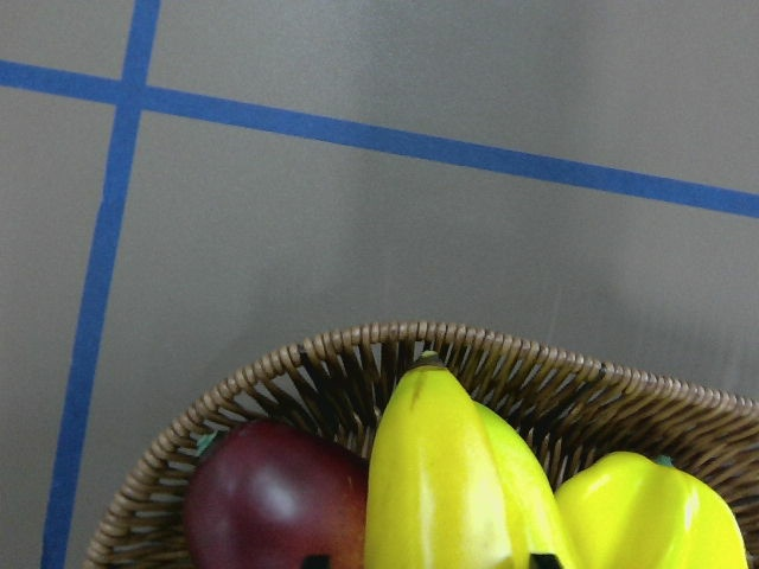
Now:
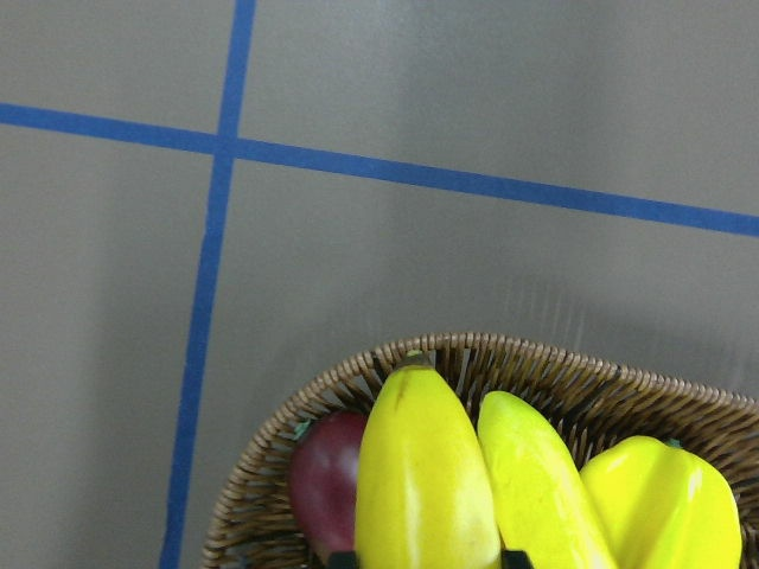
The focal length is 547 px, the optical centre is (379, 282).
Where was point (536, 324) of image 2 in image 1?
[503, 316]
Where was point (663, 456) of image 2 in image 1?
[652, 478]
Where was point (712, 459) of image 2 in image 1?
[706, 473]
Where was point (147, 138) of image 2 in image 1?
[33, 81]
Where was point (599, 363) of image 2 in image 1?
[579, 360]
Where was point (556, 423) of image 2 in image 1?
[526, 433]
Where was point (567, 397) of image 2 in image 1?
[540, 401]
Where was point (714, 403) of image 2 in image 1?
[714, 408]
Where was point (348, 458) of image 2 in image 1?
[264, 480]
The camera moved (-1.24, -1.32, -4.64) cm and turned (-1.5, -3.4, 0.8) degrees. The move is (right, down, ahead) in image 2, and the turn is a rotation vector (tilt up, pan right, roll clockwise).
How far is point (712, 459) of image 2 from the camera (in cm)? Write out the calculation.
In image 1: (706, 473)
Lens distortion: small
Without the rotation = (706, 473) rotated by (1.5, 3.4, -0.8) degrees = (751, 459)
Shift in x = 751 - 712 = 39 px
Pixels from centre = 751 - 379 = 372 px
Depth = (focal length * move right - pixels from centre * move ahead) / shift = (547 * (-1.24) - 372 * (-4.64)) / 39 = (-678.28 - (-1726.08)) / 39 = 1047.8 / 39 = 26.9 cm
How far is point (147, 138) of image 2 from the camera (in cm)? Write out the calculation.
In image 1: (33, 81)
Lens distortion: small
Without the rotation = (33, 81) rotated by (1.5, 3.4, -0.8) degrees = (71, 76)
Shift in x = 71 - 147 = -76 px
Pixels from centre = 71 - 379 = -308 px
Depth = (focal length * move right - pixels from centre * move ahead) / shift = (547 * (-1.24) - (-308) * (-4.64)) / (-76) = (-678.28 - 1429.12) / (-76) = -2107.4 / (-76) = 27.7 cm
